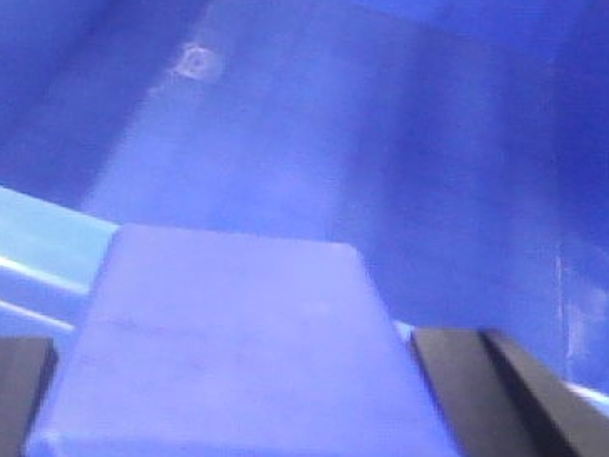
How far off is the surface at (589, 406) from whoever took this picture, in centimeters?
Somewhere near 9.5 cm.
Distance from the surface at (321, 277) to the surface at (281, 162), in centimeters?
roughly 36.3 cm
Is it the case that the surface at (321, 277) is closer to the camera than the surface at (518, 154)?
yes
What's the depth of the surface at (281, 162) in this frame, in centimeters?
About 47.2 cm.
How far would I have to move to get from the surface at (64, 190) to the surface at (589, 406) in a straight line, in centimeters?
Around 35.7 cm, point to point.
